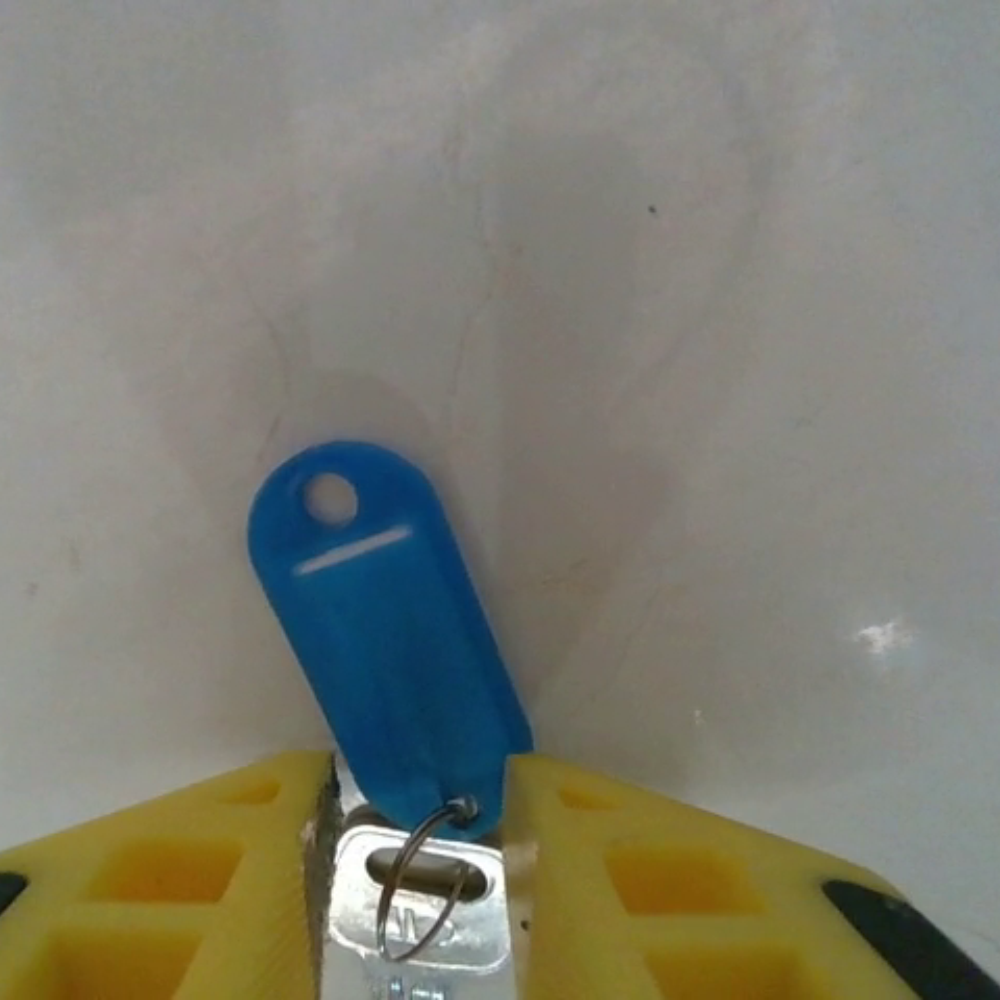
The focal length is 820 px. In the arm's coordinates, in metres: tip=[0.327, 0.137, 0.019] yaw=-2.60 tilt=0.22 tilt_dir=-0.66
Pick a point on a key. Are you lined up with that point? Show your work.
Key: pixel (380, 626)
Spot straight below the gripper: (422, 788)
Error right in the picture: about -0.004 m
Error up in the picture: about 0.020 m
Picture right, in the arm's axes = (cos(yaw), sin(yaw)) = (cos(-2.60), sin(-2.60)) = (-0.857, -0.516)
Picture up, in the arm's axes = (-sin(yaw), cos(yaw)) = (0.516, -0.857)
Move = error right * picture right + error up * picture up = -0.004 * (-0.857, -0.516) + 0.020 * (0.516, -0.857) = (0.014, -0.015) m
New position = tip + move = (0.327, 0.137) + (0.014, -0.015) = (0.341, 0.122) m
Length of the move = sqrt(0.014^2 + (-0.015)^2) = 0.021 m
Lined up (within 0.02 m)? 0.021 >= 0.02, so no
